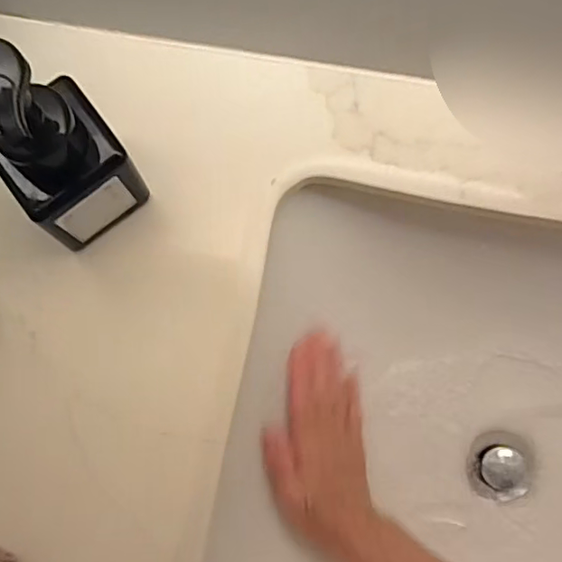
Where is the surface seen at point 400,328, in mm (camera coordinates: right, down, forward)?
(102, 42, 469)

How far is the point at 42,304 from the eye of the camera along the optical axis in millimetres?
347

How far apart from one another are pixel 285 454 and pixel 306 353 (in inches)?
3.13

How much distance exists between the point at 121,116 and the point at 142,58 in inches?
1.84

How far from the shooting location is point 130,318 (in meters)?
0.351

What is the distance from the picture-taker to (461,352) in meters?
0.478

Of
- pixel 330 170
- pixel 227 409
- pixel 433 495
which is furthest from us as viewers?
pixel 433 495

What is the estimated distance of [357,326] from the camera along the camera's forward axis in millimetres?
458

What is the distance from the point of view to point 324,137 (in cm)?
37.9

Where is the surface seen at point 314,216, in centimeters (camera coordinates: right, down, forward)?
(2.4, -4.6, 40.9)

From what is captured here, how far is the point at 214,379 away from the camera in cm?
34.5

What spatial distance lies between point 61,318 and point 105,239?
2.39 inches

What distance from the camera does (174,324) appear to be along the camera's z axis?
1.156 ft

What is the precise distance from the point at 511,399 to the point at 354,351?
0.489 ft

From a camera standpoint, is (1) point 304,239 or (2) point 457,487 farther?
(2) point 457,487

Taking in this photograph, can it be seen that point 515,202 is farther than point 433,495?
No

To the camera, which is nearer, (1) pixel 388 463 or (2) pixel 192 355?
(2) pixel 192 355

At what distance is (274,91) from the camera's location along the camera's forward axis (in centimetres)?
38.6

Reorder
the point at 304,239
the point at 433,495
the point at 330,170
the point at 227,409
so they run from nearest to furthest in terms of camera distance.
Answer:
the point at 227,409
the point at 330,170
the point at 304,239
the point at 433,495

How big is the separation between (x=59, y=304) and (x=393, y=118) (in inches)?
10.06

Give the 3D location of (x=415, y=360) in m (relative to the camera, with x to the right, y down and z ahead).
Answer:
(0.116, 0.071, 0.475)

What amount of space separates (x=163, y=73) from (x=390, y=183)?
0.578 ft

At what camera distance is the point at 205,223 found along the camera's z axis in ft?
1.205
